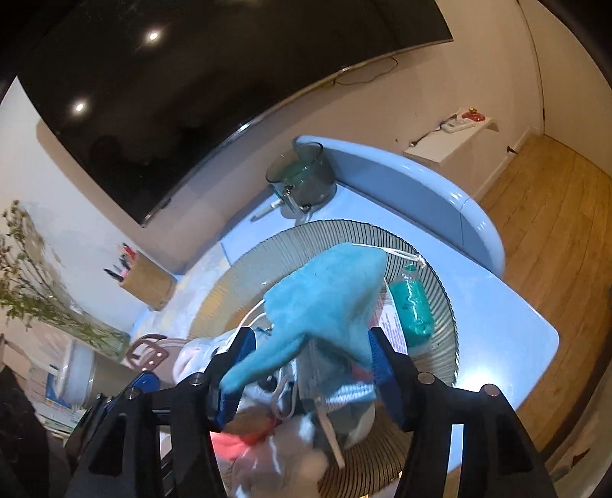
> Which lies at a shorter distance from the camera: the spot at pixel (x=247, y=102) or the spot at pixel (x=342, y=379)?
the spot at pixel (x=342, y=379)
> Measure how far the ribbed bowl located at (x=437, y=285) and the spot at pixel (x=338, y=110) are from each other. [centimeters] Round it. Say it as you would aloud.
fifty-two centimetres
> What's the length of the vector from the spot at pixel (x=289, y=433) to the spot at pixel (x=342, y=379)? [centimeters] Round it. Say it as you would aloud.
five centimetres
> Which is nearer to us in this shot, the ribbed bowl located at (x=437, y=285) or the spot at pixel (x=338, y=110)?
the ribbed bowl located at (x=437, y=285)
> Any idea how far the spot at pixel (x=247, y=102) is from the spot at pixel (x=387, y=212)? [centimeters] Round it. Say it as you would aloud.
twenty-nine centimetres
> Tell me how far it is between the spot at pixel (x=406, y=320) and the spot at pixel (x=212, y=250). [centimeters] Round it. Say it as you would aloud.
forty-two centimetres
